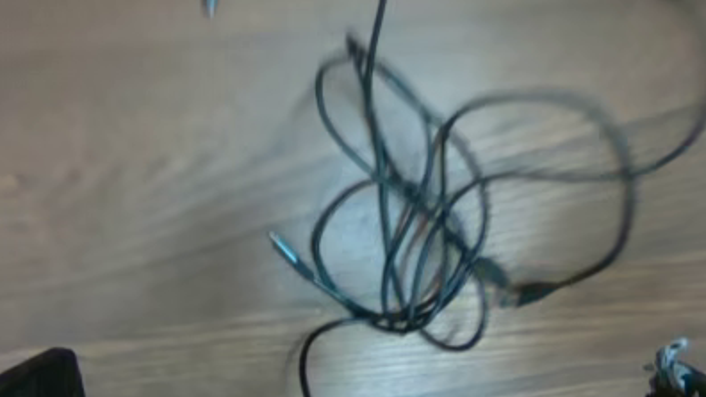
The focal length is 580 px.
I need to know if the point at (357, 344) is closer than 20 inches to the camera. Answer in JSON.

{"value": true}

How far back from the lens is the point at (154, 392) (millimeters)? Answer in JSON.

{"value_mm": 411}

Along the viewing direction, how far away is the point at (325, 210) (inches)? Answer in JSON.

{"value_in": 17.0}

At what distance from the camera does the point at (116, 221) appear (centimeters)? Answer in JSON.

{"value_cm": 42.0}

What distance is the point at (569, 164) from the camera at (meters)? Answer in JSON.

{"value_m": 0.448}

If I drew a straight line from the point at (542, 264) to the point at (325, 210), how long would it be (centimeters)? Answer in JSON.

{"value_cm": 17.1}

